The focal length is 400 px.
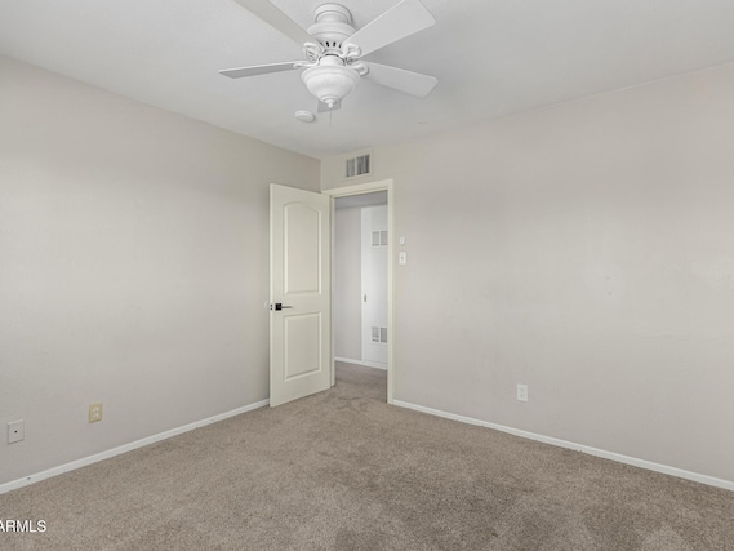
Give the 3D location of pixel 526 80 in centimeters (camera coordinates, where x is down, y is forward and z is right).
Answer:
(-123, 256, 101)

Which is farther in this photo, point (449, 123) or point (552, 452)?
point (449, 123)

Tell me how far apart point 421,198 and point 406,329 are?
1.20m

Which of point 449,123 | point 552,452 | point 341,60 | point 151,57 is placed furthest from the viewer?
point 449,123

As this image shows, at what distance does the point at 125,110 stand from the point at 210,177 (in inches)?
29.1

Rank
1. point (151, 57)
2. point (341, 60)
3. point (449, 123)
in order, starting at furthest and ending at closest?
1. point (449, 123)
2. point (151, 57)
3. point (341, 60)

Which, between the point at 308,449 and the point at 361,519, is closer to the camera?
the point at 361,519

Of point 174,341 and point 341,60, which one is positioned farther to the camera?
point 174,341

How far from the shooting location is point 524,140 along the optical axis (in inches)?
120

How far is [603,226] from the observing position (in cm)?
272

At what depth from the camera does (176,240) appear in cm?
310

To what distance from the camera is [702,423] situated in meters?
2.39

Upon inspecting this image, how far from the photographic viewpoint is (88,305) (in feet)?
8.60

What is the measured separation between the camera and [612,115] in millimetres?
2685

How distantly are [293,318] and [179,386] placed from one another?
1165mm

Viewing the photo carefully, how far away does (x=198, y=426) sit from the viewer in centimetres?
324

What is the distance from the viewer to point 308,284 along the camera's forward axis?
13.4 feet

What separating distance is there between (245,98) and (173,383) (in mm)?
2171

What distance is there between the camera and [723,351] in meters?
2.34

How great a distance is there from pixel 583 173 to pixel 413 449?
2253 millimetres

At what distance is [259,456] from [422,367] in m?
1.56

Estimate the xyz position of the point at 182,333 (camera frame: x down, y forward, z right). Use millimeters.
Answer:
(452, 3147, -1435)

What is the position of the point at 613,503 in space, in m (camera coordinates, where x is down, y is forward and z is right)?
(1.22, 2.16, 1.32)
